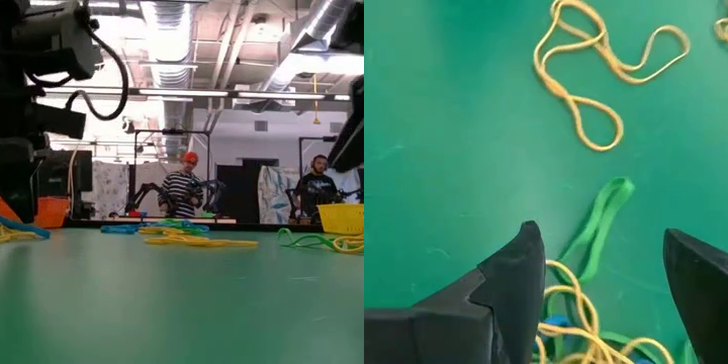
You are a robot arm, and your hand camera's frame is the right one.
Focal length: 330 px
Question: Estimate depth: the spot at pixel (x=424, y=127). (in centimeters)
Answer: 19.1 cm

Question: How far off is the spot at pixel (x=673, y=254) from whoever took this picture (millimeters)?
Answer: 94 mm

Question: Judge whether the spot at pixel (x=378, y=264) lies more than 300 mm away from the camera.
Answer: no

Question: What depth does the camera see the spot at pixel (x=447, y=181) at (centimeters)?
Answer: 18.4 cm

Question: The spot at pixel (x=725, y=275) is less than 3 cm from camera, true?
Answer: no

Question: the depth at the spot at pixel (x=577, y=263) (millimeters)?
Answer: 184 mm

